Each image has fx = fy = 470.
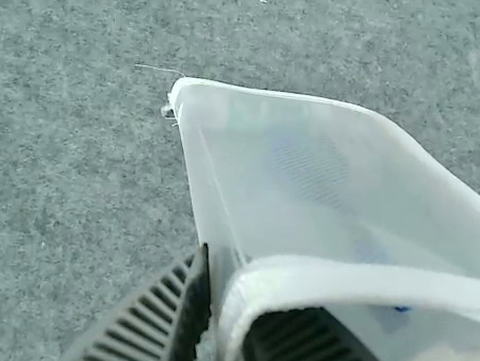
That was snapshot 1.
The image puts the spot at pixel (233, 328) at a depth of 10.8 centimeters.
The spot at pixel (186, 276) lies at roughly 12.6 centimeters from the camera.
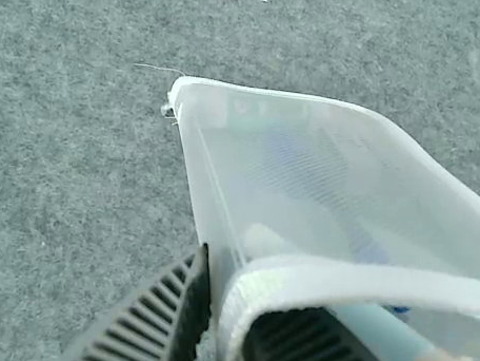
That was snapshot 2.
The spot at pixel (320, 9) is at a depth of 37.8 centimeters.
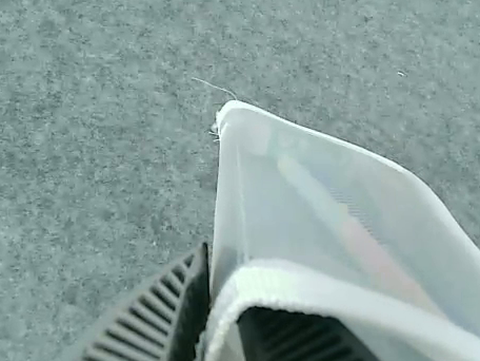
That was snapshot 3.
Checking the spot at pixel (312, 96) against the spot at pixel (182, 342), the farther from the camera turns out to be the spot at pixel (312, 96).
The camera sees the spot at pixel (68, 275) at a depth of 25.4 centimeters.
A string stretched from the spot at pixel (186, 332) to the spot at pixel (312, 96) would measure 25.1 centimeters.
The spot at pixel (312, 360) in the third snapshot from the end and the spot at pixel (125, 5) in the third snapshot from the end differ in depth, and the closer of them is the spot at pixel (312, 360) in the third snapshot from the end.
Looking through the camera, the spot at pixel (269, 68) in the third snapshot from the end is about 34.9 centimeters away.
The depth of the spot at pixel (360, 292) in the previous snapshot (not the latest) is 10.9 centimeters.
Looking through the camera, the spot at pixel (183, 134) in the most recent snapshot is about 29.3 centimeters away.
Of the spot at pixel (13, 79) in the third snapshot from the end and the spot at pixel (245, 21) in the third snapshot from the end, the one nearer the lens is the spot at pixel (13, 79) in the third snapshot from the end.
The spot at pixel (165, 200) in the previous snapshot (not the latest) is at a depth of 29.3 centimeters.
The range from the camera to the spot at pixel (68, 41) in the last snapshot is 30.0 centimeters.
